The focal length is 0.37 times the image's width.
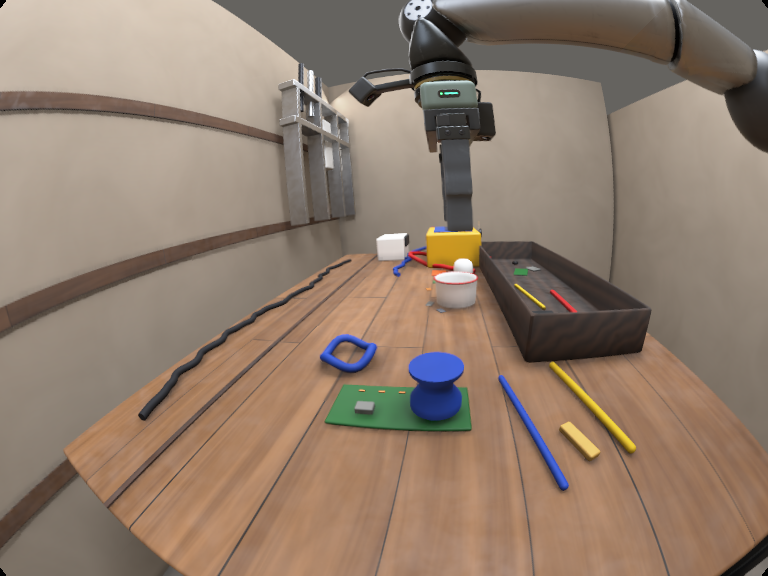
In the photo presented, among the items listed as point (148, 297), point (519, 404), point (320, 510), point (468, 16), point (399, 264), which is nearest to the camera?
point (468, 16)

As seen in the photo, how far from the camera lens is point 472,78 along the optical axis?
21.8 cm

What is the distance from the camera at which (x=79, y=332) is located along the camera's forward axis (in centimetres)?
42.5

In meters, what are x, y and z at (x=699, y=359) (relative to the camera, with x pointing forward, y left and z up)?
(0.849, -1.757, -0.398)

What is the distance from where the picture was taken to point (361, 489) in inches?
9.55

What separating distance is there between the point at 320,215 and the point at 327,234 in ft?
1.234

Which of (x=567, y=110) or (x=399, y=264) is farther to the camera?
(x=567, y=110)

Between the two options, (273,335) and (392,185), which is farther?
(392,185)

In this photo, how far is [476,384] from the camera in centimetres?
40.1

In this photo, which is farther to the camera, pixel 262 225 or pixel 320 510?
pixel 262 225

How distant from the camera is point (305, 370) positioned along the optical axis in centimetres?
47.9

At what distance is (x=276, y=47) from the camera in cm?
119.0

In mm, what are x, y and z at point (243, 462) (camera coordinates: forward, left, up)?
(271, 169, -210)

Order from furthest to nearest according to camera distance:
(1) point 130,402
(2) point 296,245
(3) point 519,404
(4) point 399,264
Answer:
(2) point 296,245, (4) point 399,264, (1) point 130,402, (3) point 519,404

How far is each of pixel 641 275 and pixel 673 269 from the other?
380 millimetres

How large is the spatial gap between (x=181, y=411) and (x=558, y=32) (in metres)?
0.673

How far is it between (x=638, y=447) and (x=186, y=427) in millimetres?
602

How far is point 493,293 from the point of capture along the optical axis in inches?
30.28

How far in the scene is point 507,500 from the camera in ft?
0.674

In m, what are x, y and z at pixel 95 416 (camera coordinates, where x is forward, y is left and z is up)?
(0.427, 0.773, -0.344)

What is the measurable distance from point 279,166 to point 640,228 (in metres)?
2.466

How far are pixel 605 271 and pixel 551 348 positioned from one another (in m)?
2.262

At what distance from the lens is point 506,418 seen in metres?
0.320
